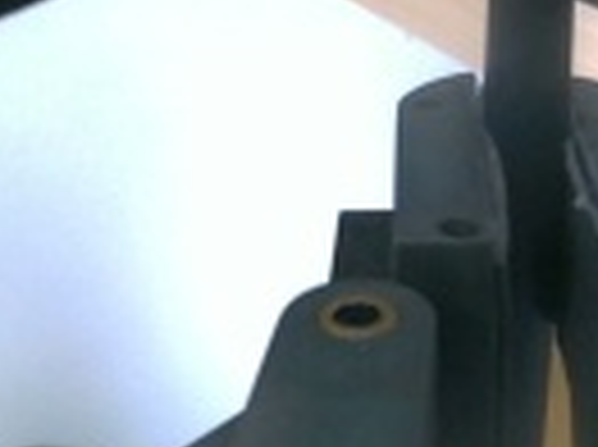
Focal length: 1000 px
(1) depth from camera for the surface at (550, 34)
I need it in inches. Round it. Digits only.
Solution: 3
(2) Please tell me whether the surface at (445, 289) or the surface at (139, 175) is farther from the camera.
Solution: surface at (139, 175)
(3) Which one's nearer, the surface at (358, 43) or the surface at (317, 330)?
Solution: surface at (317, 330)
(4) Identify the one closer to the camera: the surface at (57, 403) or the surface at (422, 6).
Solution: surface at (57, 403)
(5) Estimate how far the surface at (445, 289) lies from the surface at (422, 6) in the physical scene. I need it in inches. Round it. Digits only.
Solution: 18
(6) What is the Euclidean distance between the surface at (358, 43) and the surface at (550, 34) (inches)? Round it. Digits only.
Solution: 15
